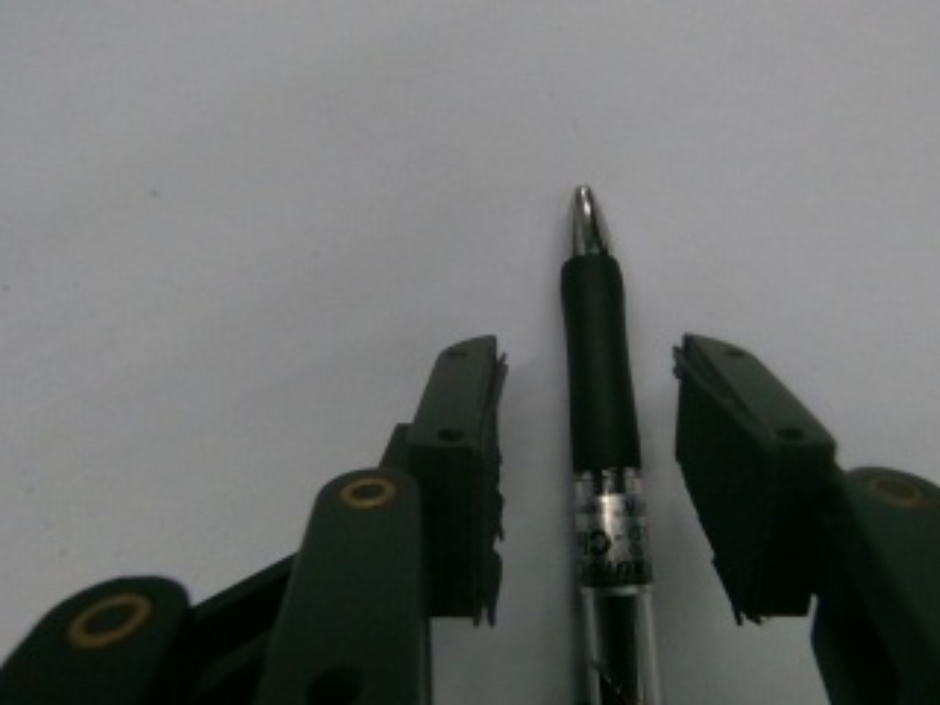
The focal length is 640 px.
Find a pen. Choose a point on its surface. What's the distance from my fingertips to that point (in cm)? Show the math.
Where the fingertips would meet: pixel (577, 395), depth ≈ 11.4 cm
Pen: pixel (612, 518), depth ≈ 10.4 cm
Forward = object depth − fingertip depth = 10.4 − 11.4 = -1.0 cm
Right of the fingertips ≈ 0.5 cm
Down from the fingertips ≈ 2.0 cm
Straight-line distance = √(forward² + right² + down²) = √((-1.0)² + 0.5² + 2.0²) = 2.3 cm
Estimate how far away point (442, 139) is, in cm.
13.5
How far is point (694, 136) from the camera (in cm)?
13.6
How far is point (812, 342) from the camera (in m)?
0.123
